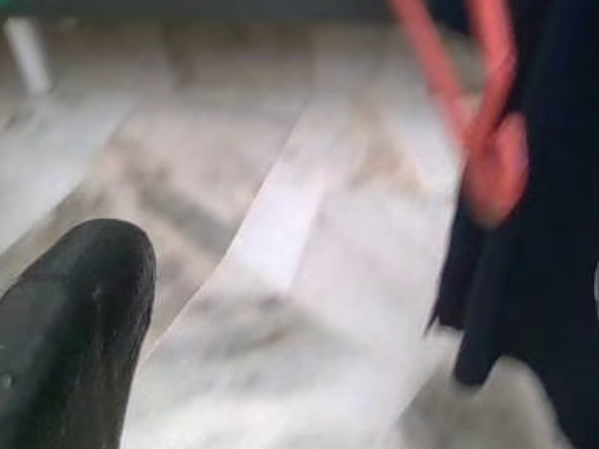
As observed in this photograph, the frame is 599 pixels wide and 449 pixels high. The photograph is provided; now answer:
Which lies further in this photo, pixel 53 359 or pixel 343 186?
pixel 343 186

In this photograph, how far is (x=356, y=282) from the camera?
1.02 meters

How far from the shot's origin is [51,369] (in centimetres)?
6.6

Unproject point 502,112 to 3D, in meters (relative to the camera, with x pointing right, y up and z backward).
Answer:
(0.069, 0.038, -0.225)

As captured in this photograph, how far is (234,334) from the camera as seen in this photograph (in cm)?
95.9

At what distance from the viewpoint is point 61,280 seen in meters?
0.08

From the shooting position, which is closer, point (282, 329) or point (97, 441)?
point (97, 441)

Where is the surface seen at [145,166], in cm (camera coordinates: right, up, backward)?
(-26.6, 10.1, -117.6)

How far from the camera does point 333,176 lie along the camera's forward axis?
3.819 ft

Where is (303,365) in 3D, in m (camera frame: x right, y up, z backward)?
(0.007, -0.191, -0.927)

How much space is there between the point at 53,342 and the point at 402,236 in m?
1.03

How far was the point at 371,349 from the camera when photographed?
94.4 cm

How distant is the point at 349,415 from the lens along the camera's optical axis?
0.88 metres

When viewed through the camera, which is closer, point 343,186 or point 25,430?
point 25,430

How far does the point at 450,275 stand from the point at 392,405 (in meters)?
0.29

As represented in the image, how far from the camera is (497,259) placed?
55.4 cm

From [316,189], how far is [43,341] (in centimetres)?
107.8

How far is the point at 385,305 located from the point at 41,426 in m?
0.94

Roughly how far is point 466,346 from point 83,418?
0.65 meters

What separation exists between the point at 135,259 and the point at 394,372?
865 mm

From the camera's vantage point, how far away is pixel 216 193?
113.4 centimetres
